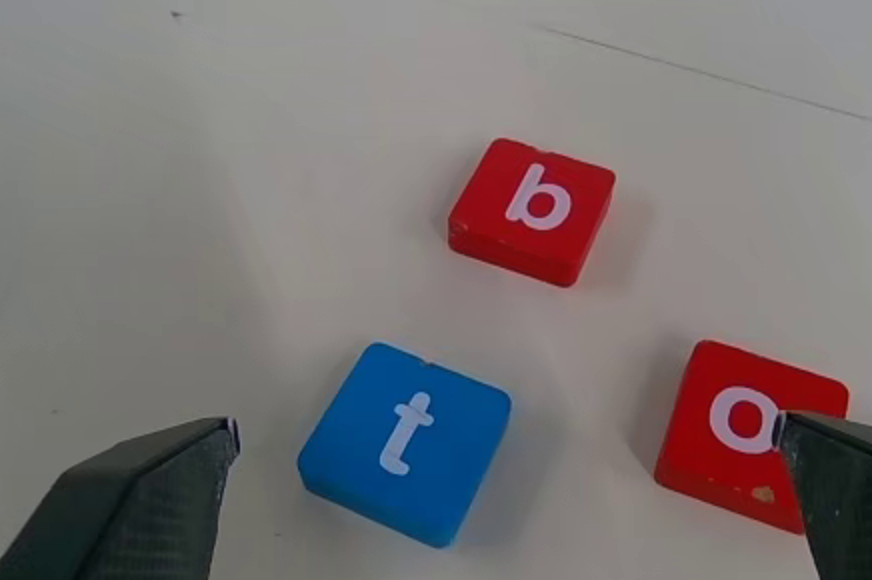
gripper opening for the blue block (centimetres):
3.1
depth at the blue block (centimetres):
14.3
